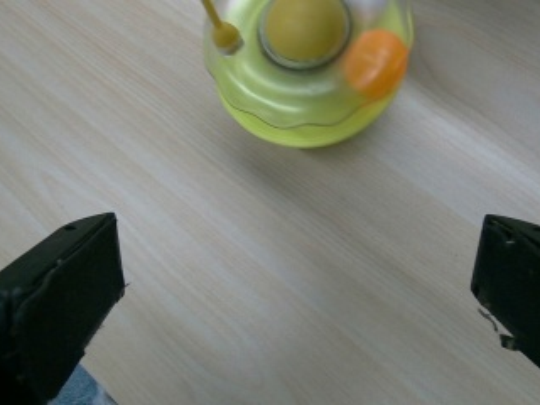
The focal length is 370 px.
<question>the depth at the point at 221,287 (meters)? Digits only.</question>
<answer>0.192</answer>
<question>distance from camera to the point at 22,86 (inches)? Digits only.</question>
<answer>9.0</answer>
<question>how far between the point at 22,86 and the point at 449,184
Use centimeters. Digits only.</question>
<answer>25.9</answer>
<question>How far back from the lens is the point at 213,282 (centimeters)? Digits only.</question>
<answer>19.3</answer>
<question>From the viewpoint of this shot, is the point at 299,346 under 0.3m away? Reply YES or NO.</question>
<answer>YES</answer>
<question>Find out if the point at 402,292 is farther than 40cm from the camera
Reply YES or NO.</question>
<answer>NO</answer>
